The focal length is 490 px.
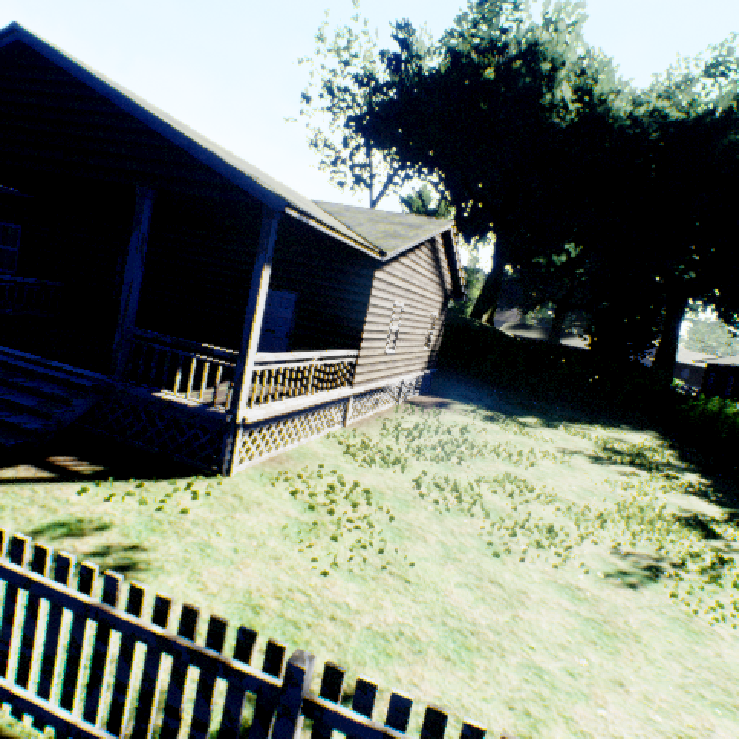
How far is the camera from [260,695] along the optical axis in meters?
2.87

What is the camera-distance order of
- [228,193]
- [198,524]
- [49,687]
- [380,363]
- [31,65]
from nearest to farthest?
[49,687] → [198,524] → [228,193] → [31,65] → [380,363]

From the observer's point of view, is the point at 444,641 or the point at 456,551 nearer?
the point at 444,641

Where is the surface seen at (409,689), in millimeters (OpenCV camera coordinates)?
(378, 2842, 4432)

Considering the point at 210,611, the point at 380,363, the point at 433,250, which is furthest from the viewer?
the point at 433,250

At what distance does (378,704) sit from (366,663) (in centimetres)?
48

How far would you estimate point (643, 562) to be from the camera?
7914mm

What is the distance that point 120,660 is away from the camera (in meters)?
3.26

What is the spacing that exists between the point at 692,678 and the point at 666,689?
0.50m

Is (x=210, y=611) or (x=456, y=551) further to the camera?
(x=456, y=551)

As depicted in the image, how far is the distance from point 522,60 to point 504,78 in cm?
357

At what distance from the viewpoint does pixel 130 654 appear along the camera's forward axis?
3.23 metres

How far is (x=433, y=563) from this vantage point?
6719 millimetres

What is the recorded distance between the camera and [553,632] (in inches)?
220

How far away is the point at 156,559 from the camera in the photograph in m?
5.80

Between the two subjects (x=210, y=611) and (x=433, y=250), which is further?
(x=433, y=250)

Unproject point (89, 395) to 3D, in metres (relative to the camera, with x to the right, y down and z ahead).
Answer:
(-4.80, 0.44, 8.95)

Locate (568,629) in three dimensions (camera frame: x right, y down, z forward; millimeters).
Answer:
(2373, 3067, 5698)

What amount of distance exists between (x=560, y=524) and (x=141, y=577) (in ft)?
22.9

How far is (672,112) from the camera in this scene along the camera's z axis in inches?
1200

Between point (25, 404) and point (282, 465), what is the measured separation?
168 inches

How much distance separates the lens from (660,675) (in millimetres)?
5129

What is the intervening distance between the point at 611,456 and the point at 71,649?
50.4 feet
